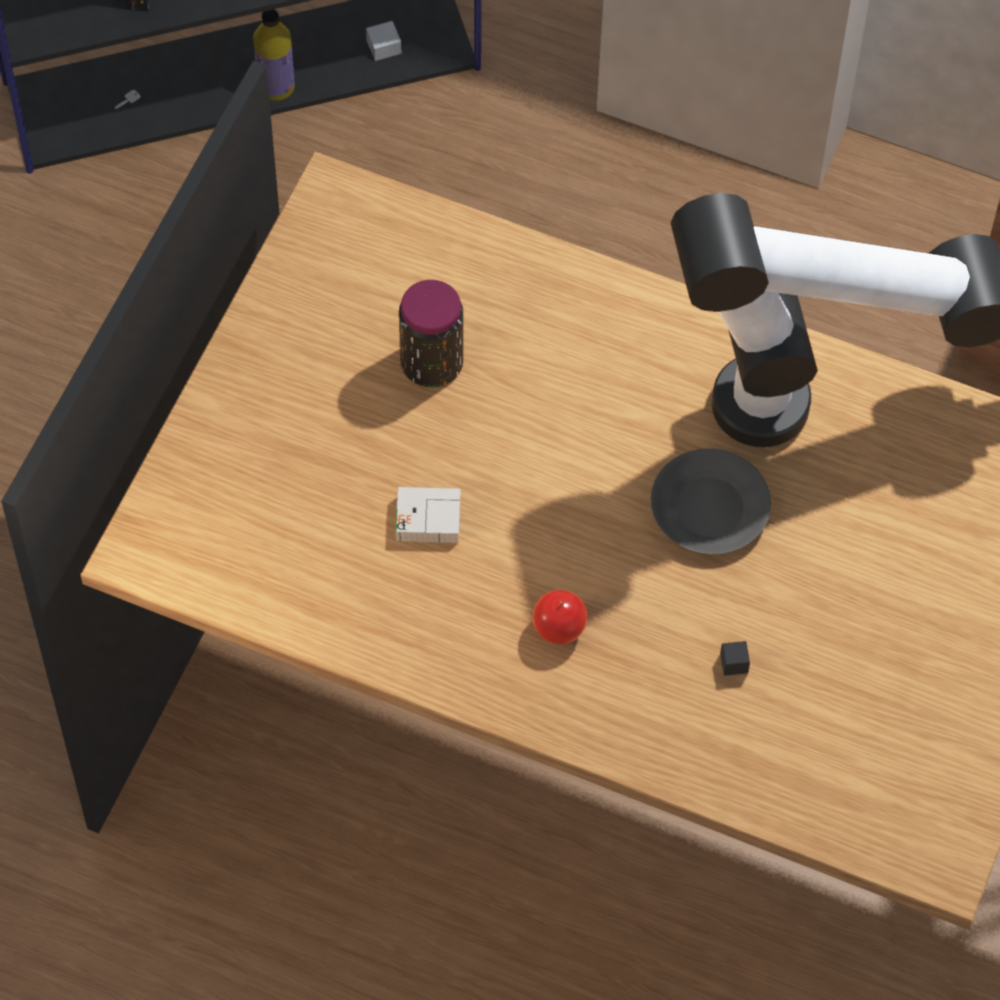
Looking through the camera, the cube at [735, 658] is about 13.4 feet away.
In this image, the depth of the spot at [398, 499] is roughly 13.8 feet.
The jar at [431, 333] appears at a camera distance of 13.7 feet.
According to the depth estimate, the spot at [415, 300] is 13.8 feet from the camera.
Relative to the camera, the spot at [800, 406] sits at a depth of 14.0 feet.
